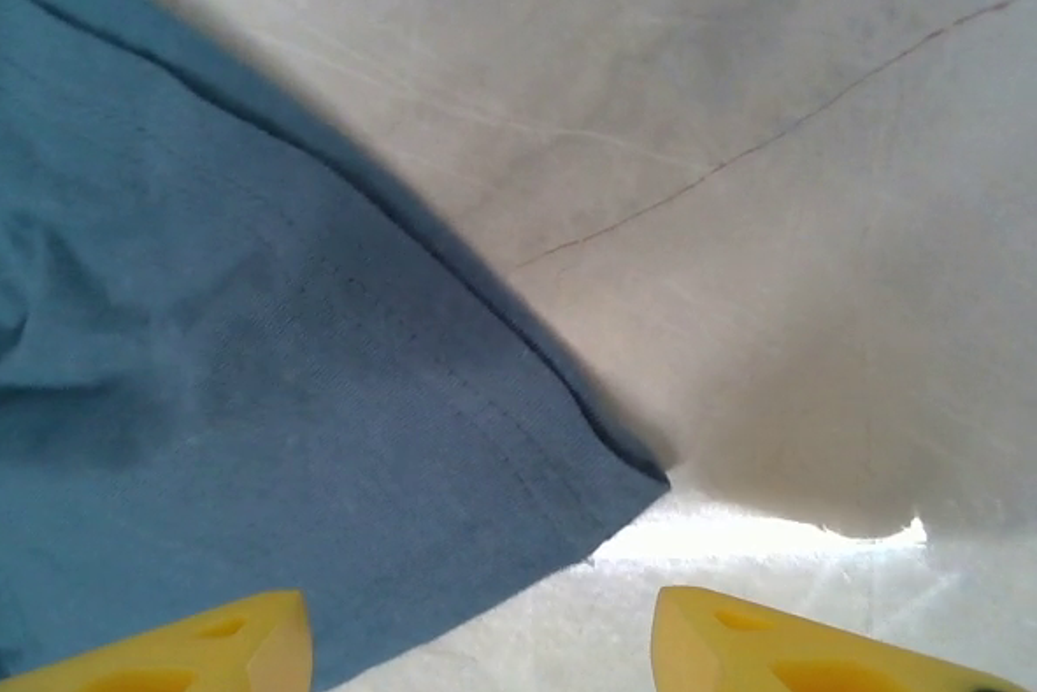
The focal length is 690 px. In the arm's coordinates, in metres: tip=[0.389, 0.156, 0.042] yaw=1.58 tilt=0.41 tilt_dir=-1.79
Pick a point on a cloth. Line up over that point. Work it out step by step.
Cloth: pixel (220, 374)
Spot straight below the gripper: (545, 509)
Gap right in the image: about -0.068 m
Gap up in the image: about 0.016 m
Image right, in the arm's axes = (cos(yaw), sin(yaw)) = (cos(1.58), sin(1.58)) = (-0.009, 1.000)
Image up, in the arm's axes = (-sin(yaw), cos(yaw)) = (-1.000, -0.009)
Move = gap right * image right + gap up * image up = -0.068 * (-0.009, 1.000) + 0.016 * (-1.000, -0.009) = (-0.015, -0.068) m
Goal = tip + move = (0.389, 0.156) + (-0.015, -0.068) = (0.374, 0.088) m
Length of the move = sqrt((-0.015)^2 + (-0.068)^2) = 0.070 m
Already lined up (within 0.02 m)? 0.070 >= 0.02, so no
